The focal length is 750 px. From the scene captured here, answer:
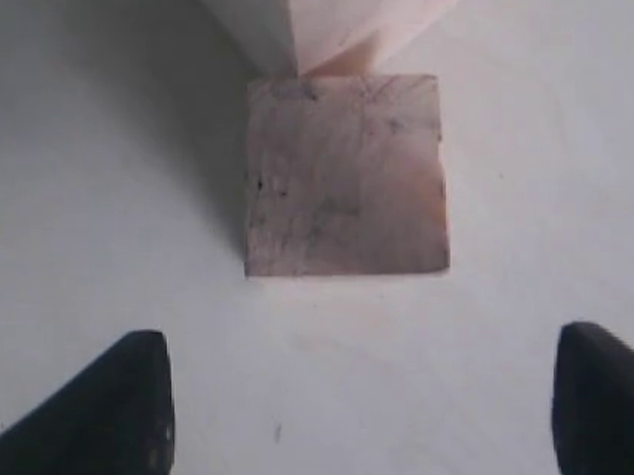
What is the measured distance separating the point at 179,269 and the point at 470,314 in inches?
2.76

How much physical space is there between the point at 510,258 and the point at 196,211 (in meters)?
0.08

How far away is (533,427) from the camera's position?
17.5 cm

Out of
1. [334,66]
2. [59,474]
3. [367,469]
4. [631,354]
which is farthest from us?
[367,469]

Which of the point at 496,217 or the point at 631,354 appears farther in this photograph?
the point at 496,217

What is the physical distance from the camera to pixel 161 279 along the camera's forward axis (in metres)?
0.18

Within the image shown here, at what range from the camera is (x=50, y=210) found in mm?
184

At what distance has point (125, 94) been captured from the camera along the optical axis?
187 mm

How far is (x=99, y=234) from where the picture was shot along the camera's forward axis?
183 mm

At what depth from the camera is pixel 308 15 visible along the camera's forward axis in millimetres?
119

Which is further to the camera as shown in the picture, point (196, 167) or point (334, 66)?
point (196, 167)

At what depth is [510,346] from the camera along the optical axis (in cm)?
17.7

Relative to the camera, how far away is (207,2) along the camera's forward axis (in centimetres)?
17.9

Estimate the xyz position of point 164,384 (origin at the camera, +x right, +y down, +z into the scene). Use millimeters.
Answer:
(-23, 22, 118)

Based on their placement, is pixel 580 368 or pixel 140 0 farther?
pixel 140 0

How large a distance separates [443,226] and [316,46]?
41mm

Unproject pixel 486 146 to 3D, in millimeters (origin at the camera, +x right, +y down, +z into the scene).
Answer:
(42, -23, 183)

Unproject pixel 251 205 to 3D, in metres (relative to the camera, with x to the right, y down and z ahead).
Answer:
(-0.012, -0.006, 0.142)

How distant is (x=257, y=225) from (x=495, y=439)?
0.259ft

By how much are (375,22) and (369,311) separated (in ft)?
0.23

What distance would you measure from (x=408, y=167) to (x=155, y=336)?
0.184 feet

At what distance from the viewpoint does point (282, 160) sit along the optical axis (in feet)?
0.47

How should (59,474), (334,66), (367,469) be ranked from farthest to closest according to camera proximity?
1. (367,469)
2. (334,66)
3. (59,474)
